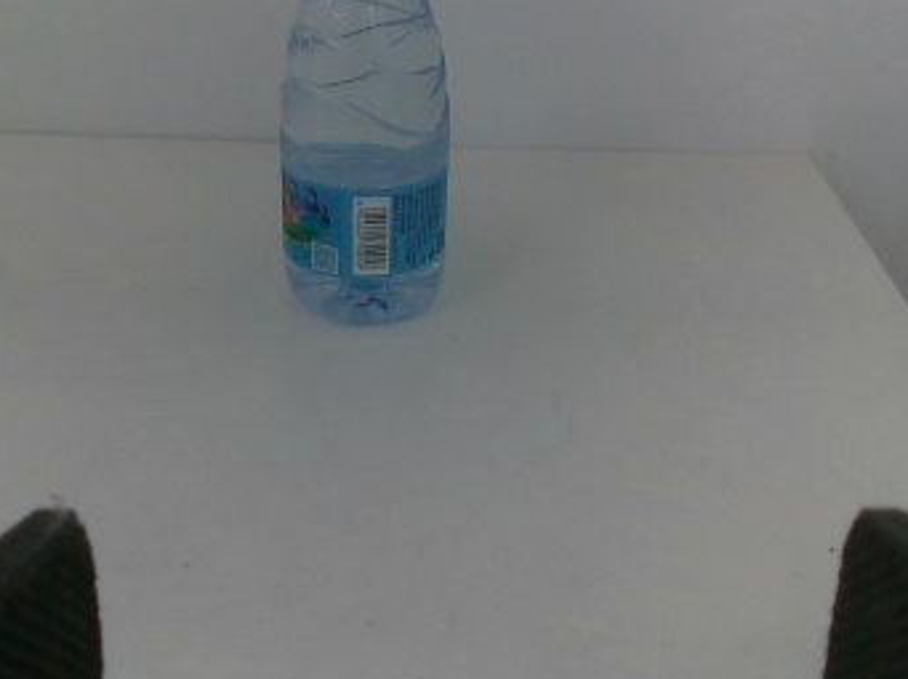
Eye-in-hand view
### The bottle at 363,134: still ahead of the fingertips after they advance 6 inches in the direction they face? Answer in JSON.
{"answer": true}

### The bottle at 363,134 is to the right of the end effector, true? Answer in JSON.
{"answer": false}

